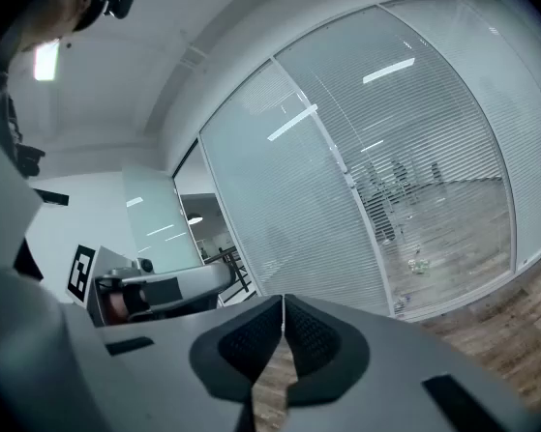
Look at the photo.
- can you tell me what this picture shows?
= it's a tilted wide-angle view from a gripper in a bright white room, with big glass panels, a doorway on the left and wood-look flooring.
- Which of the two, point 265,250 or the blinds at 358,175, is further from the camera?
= point 265,250
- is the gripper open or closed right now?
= the two dark fingers look closed or nearly closed, with their tips together.
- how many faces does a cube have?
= six faces
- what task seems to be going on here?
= not clear, nothing is being held
